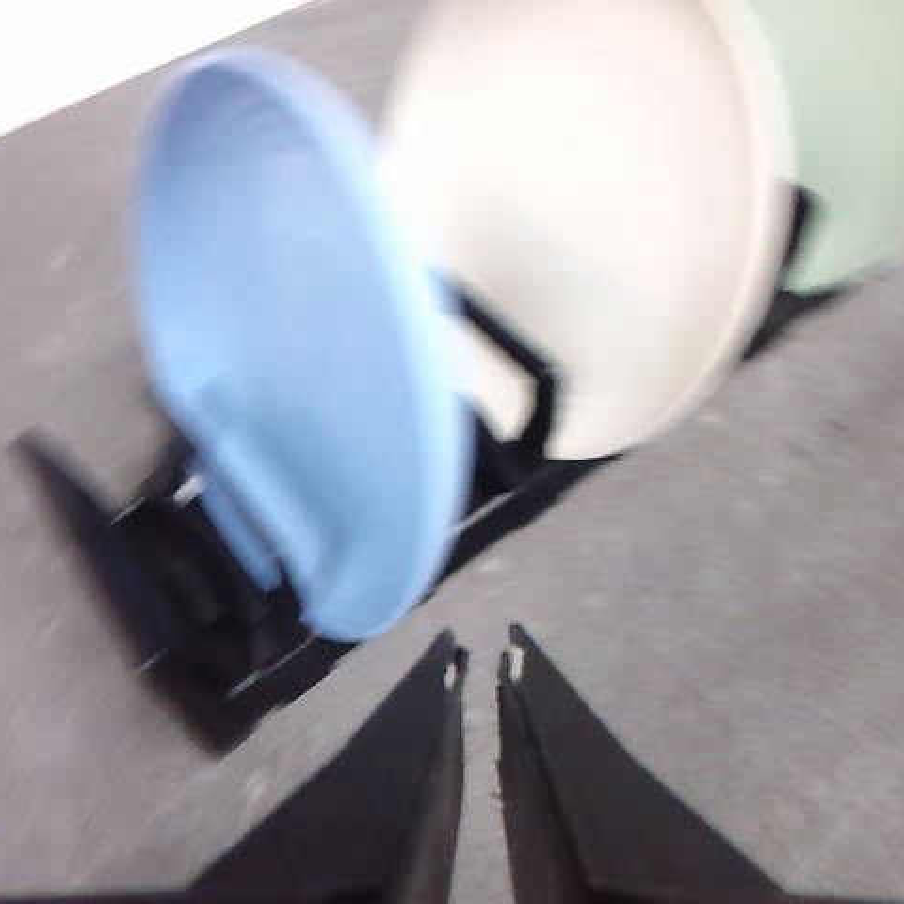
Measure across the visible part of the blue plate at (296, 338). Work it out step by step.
True size ≈ 18.8 cm
Opposite edges: (184, 68), (412, 603)
Size in the image = √((412 - 184)² + (603 - 68)²) = 582 px
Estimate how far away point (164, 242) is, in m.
0.35
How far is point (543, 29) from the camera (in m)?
0.35
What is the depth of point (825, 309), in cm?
44.4
